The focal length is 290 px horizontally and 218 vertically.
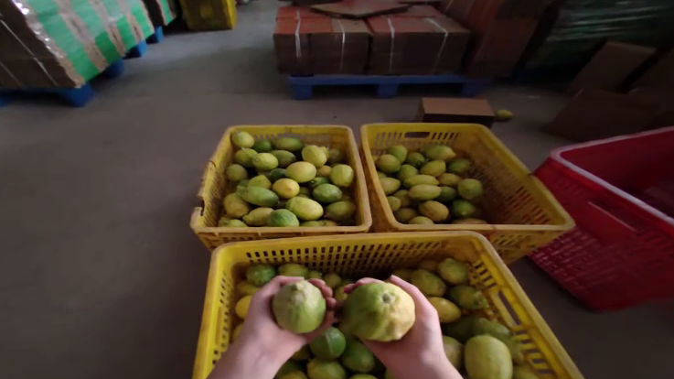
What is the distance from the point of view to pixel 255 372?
21.6 cm

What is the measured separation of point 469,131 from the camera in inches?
36.00

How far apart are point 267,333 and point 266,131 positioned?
0.731 meters

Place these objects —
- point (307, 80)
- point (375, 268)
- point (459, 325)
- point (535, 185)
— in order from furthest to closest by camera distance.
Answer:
1. point (307, 80)
2. point (535, 185)
3. point (375, 268)
4. point (459, 325)

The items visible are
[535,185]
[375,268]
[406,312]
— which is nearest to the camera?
[406,312]

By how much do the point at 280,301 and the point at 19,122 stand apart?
179.7 centimetres

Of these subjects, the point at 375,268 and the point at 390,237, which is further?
the point at 375,268

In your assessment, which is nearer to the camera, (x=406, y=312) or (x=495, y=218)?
(x=406, y=312)

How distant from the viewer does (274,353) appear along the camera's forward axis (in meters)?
0.231

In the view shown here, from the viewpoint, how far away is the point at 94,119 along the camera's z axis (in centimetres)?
136.3

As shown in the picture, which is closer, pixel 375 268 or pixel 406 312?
pixel 406 312

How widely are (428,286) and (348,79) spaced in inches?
53.39

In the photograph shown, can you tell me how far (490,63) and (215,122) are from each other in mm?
1372

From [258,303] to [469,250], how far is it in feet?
1.482

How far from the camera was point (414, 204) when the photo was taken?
83.2 centimetres

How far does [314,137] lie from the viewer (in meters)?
0.905

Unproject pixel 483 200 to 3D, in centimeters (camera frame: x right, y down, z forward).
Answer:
(41.2, 5.0, 89.1)

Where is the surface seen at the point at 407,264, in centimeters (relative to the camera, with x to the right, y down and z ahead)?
(15.8, 22.7, 64.3)

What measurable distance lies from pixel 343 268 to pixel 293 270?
0.436 ft

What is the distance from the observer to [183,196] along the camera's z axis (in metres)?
0.962

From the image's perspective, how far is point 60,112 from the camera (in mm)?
1387

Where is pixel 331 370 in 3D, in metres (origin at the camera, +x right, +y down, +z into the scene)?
(-0.007, 0.387, 0.410)

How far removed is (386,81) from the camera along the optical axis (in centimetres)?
156.5
